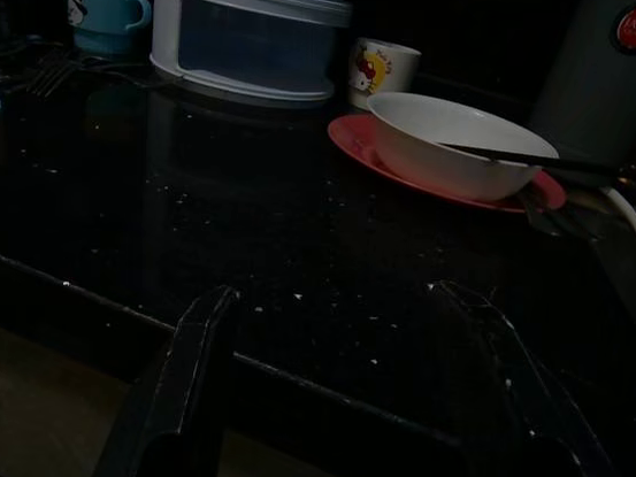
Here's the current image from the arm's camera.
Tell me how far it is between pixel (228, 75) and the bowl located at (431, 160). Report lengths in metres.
0.293
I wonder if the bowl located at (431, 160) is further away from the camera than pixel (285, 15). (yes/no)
no
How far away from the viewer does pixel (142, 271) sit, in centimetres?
22.4
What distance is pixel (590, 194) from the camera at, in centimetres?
53.2
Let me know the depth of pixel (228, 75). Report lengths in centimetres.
54.1
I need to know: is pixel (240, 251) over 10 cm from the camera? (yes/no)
yes
